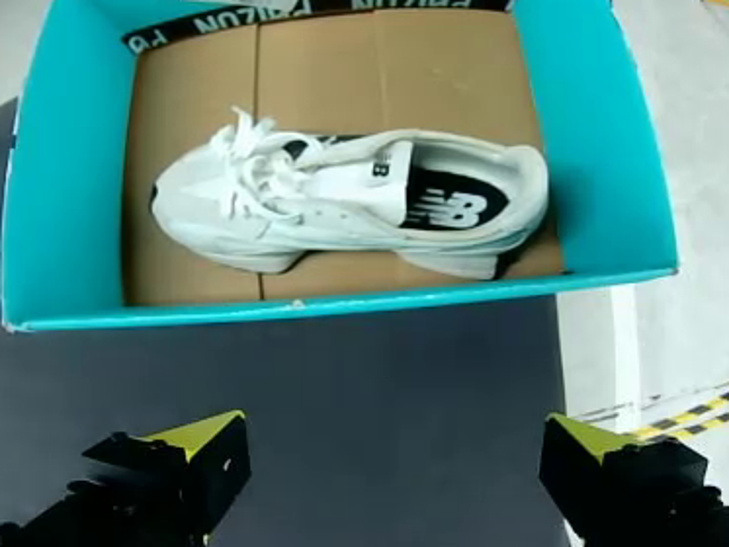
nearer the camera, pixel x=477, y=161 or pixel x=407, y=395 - pixel x=477, y=161
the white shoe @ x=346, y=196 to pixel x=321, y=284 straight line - 0.112 meters
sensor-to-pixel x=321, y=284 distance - 0.331 meters
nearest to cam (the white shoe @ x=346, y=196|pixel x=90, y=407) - the white shoe @ x=346, y=196
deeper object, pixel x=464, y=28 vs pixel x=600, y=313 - pixel x=600, y=313
